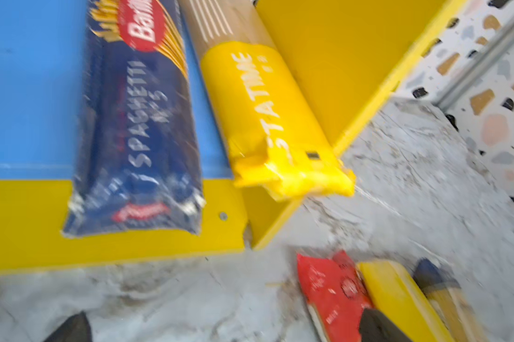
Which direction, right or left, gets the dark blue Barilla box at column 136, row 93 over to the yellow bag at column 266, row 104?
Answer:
right
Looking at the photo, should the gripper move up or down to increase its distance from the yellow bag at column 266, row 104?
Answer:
down
